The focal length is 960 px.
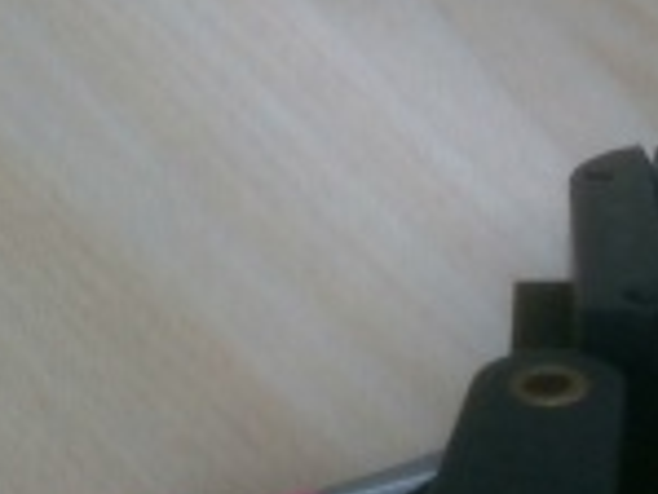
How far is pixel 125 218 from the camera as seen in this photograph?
0.461 ft

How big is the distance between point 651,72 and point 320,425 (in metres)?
0.07

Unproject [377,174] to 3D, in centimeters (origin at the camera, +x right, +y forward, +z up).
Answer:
(0.7, 13.5, 1.0)

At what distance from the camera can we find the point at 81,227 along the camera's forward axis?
0.14 metres

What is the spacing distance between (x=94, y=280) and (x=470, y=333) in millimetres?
51

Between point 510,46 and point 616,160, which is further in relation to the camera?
point 510,46

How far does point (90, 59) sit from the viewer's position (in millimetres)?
149

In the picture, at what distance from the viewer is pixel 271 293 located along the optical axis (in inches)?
5.24

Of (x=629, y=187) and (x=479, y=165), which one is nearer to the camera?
(x=629, y=187)

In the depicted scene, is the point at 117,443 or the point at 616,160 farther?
the point at 117,443

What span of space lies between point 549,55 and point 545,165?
17mm

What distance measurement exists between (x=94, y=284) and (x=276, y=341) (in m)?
0.03

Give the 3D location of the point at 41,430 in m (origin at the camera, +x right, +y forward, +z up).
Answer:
(-0.034, 0.135, -0.023)

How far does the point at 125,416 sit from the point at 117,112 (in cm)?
4.3

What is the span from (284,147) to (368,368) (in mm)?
33

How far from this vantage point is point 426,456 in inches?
4.82

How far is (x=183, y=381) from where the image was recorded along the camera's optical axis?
5.22 inches

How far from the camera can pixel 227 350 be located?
13.2cm

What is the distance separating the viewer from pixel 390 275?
0.13 m

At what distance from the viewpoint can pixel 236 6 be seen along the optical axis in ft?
0.48

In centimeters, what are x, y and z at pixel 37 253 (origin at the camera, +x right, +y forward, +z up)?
(-3.8, 14.2, 0.0)
